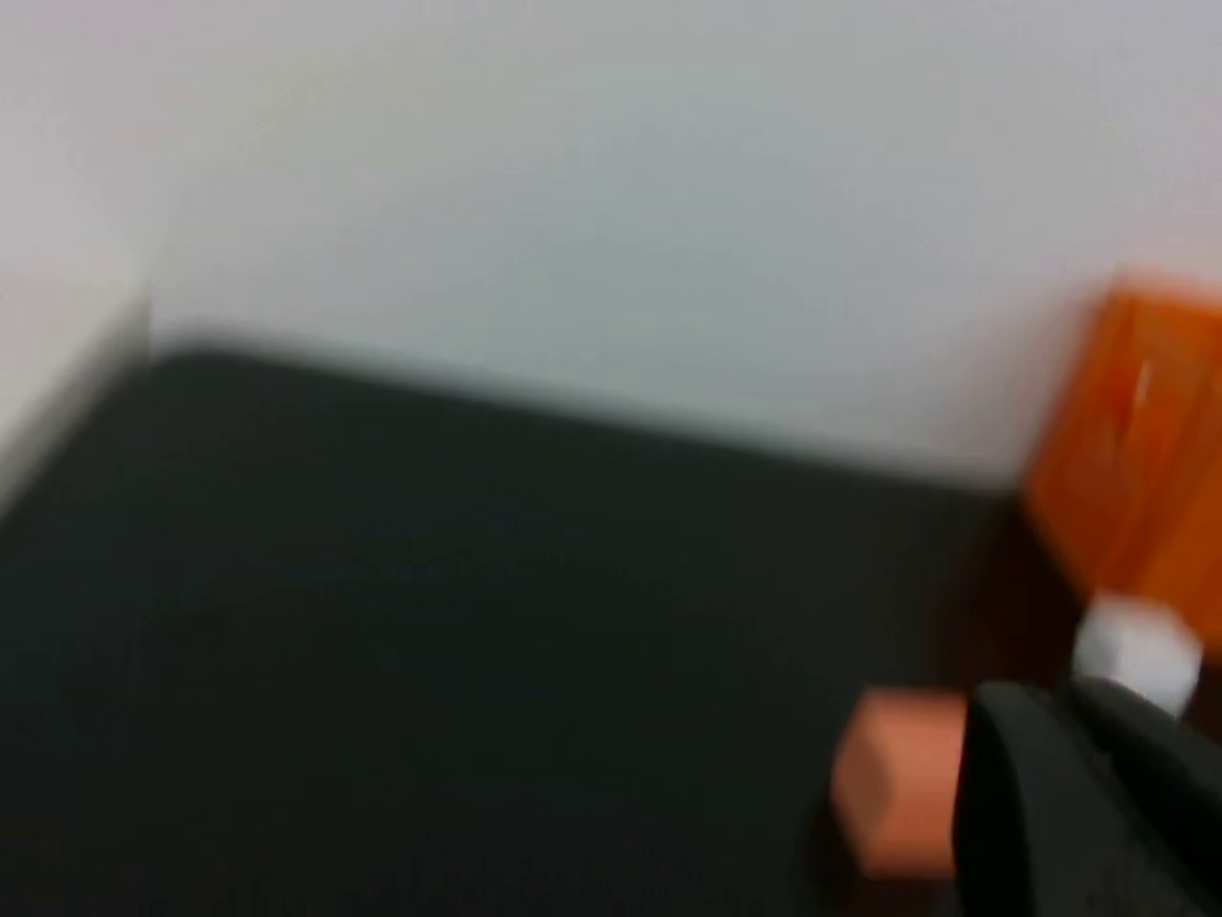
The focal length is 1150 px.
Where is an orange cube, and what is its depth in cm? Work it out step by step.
Pixel: (1121, 491)
Edge pixels: (1122, 283), (1122, 591)
Apparent size = 591 − 283 = 308 px
Real size ≈ 16.0 cm
Depth = focal length × real size ÷ apparent size = 1150 × 16.0 ÷ 308 = 59.7 cm
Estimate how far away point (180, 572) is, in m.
0.45
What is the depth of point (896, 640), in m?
0.51
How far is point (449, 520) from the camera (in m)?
0.52
